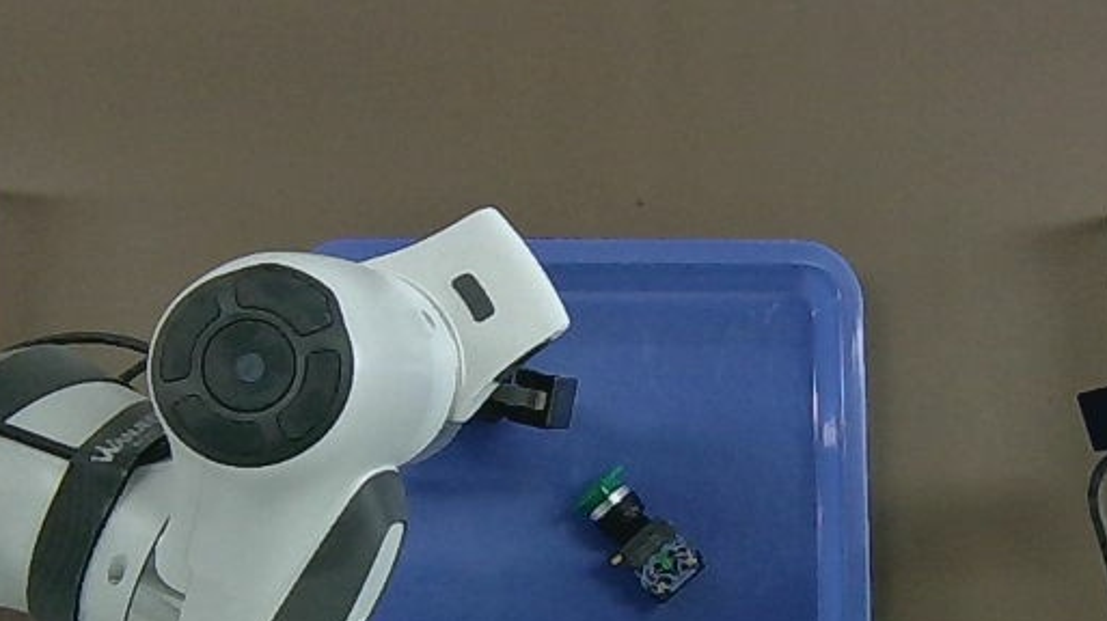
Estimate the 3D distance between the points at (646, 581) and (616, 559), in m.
0.02
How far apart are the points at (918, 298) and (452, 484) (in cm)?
30.2
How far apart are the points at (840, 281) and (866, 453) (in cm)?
10.4
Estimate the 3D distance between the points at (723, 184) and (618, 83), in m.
0.09
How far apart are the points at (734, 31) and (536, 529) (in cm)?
33.5
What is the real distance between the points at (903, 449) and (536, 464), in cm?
22.0
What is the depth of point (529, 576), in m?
0.87
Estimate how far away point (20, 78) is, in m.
0.90
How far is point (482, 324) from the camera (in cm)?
64.9
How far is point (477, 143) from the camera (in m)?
0.91
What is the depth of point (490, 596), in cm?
86.3
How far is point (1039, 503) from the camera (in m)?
0.89
